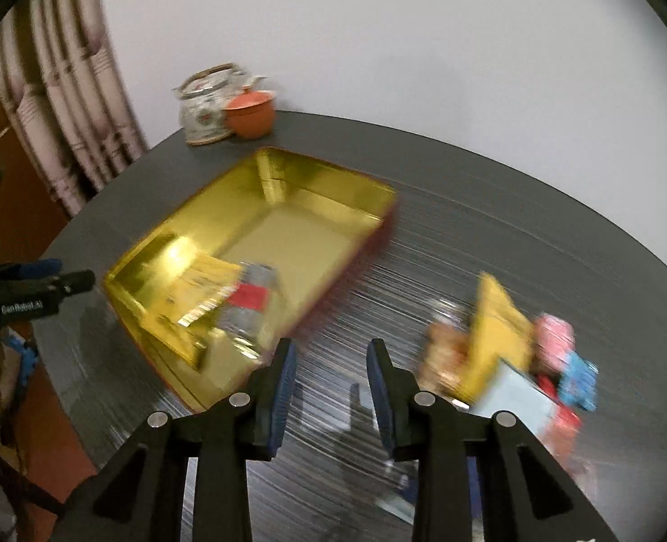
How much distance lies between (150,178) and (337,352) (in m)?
0.427

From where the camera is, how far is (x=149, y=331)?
199mm

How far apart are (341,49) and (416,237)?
0.340 metres

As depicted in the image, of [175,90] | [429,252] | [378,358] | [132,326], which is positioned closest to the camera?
[378,358]

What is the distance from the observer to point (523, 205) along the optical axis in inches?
11.81

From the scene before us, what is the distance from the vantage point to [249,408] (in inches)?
2.78

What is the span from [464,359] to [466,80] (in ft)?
1.215

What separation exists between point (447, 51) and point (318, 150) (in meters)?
0.249

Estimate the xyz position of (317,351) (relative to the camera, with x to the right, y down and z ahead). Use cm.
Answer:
(-1.2, 6.1, 20.4)

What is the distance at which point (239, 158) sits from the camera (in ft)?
1.256

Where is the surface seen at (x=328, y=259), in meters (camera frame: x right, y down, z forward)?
(-0.004, -0.010, 0.254)

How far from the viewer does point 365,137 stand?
1.322 feet

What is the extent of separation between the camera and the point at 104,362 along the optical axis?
193mm

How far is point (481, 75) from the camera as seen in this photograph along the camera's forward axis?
278 mm

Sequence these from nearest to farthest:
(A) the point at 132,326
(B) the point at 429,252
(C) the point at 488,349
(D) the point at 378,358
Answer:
(D) the point at 378,358 → (C) the point at 488,349 → (A) the point at 132,326 → (B) the point at 429,252

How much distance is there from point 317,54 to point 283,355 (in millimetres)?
483

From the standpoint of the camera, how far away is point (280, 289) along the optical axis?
23.7 cm

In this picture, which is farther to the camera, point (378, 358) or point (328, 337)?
point (328, 337)

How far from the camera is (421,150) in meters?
0.375

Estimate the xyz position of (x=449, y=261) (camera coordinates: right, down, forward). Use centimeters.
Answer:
(11.1, -0.9, 25.0)

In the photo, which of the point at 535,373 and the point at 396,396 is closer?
the point at 396,396

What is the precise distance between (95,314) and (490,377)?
37.6 cm

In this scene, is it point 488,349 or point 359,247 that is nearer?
point 488,349
